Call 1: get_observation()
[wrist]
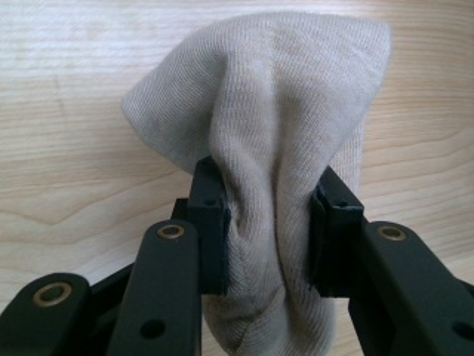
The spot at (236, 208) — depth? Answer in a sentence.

The spot at (236, 208) has a depth from the camera of 3.5 inches.

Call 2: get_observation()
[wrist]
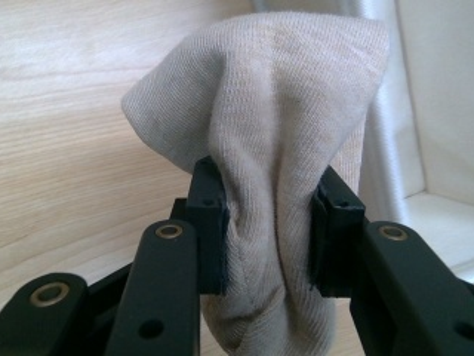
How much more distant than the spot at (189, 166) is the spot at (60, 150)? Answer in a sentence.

The distance from the camera to the spot at (60, 150) minus the distance to the spot at (189, 166) comes out to 2.7 inches.

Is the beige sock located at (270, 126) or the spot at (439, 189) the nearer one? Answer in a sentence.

The nearer to the camera, of the beige sock located at (270, 126) and the spot at (439, 189), is the beige sock located at (270, 126).

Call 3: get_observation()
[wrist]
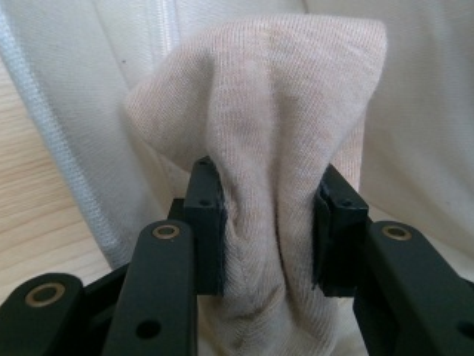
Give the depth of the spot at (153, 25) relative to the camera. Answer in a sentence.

Looking through the camera, the spot at (153, 25) is about 5.1 inches away.

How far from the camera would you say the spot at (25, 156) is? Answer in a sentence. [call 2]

The z-distance from the camera to the spot at (25, 156) is 7.2 inches.

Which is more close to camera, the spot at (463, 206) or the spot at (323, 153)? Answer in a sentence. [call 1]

When the spot at (463, 206) and the spot at (323, 153) are compared by distance to the camera, the closer is the spot at (323, 153).

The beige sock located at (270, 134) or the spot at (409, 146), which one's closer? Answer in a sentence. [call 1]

Weighing the spot at (409, 146) against the beige sock located at (270, 134) for camera distance, the nearer is the beige sock located at (270, 134).

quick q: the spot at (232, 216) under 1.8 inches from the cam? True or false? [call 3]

false

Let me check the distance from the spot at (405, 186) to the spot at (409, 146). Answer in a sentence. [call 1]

The real-world distance between the spot at (405, 186) and the spot at (409, 146) is approximately 0.9 inches.

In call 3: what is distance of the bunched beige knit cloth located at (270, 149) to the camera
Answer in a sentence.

The z-distance from the camera to the bunched beige knit cloth located at (270, 149) is 3.7 inches.

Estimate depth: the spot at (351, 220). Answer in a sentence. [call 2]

Looking through the camera, the spot at (351, 220) is about 3.2 inches away.

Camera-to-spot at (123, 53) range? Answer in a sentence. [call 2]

The spot at (123, 53) appears at a camera distance of 7.5 inches.

